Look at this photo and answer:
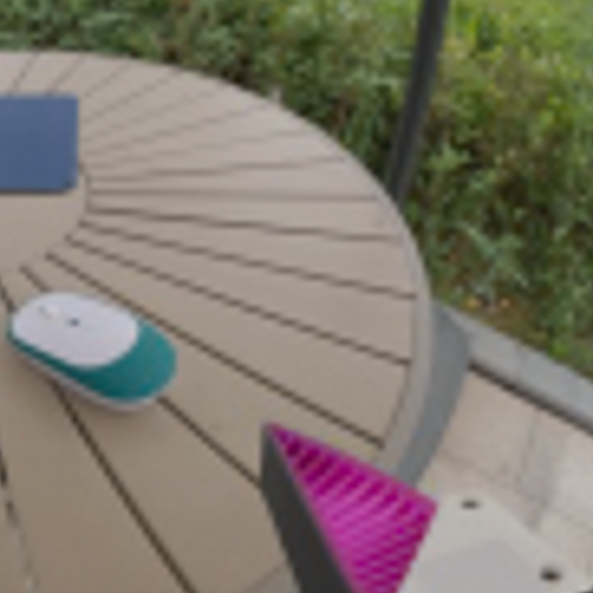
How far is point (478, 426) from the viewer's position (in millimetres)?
1343

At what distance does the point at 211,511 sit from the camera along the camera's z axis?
0.886ft

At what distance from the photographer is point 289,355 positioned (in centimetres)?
36.3

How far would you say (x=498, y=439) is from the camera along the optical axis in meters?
1.323

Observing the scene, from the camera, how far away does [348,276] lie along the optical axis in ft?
1.439

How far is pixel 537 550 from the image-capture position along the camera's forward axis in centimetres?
9.7

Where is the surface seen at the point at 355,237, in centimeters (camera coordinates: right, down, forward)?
(5.1, -4.8, 48.2)

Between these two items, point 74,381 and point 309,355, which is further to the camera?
point 309,355

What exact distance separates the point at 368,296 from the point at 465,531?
0.321m

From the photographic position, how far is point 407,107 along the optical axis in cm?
96.1

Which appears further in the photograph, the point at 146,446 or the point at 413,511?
the point at 146,446

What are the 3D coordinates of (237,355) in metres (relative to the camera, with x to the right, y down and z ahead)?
(-0.035, 0.036, 0.353)

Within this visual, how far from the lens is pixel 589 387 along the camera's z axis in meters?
1.475

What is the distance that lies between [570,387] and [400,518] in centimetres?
156.4

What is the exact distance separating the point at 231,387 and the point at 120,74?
0.507m

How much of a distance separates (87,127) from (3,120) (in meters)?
0.091

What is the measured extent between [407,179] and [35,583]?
0.959 meters

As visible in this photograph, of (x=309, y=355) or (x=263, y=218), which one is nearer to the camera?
(x=309, y=355)

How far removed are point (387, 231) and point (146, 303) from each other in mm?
229

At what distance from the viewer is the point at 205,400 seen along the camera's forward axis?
321mm

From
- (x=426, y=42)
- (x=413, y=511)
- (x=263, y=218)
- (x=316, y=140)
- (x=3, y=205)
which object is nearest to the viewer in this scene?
(x=413, y=511)

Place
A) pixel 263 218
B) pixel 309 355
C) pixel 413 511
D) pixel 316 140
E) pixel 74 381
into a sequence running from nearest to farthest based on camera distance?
pixel 413 511 → pixel 74 381 → pixel 309 355 → pixel 263 218 → pixel 316 140

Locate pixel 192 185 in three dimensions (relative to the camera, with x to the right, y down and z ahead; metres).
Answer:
(-0.090, -0.097, 0.490)
